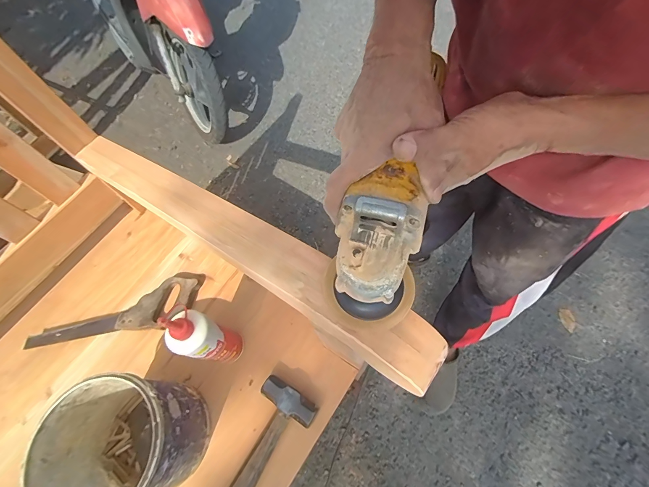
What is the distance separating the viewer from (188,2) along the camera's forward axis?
3.990 ft

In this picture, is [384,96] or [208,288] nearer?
[384,96]

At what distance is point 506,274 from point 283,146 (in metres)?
1.277

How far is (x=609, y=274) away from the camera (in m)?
1.239

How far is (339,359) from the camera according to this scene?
2.009ft

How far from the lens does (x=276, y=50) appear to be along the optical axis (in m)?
2.064

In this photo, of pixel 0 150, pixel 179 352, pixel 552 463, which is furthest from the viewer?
pixel 552 463

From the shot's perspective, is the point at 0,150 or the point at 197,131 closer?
the point at 0,150

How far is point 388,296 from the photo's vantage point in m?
0.263

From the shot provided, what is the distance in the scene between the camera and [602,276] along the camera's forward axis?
1.233 m

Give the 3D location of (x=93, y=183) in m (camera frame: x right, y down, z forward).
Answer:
(-0.518, -0.135, 0.717)

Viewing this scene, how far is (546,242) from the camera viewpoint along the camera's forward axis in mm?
512

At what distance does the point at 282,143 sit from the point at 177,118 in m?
0.685

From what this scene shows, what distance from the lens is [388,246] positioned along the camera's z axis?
0.853ft

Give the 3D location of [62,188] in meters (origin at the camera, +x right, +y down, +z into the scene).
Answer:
(-0.555, -0.117, 0.679)

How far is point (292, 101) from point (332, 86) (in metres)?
0.246

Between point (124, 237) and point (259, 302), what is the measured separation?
0.392m

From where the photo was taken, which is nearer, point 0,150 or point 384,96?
point 384,96

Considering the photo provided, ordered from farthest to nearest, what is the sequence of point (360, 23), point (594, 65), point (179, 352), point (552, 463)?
point (360, 23), point (552, 463), point (179, 352), point (594, 65)

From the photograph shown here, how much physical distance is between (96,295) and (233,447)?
463 millimetres

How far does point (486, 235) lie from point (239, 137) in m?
1.402

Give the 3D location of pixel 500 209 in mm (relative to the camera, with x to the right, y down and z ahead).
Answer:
(309, -60, 562)

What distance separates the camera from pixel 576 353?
109.3 cm
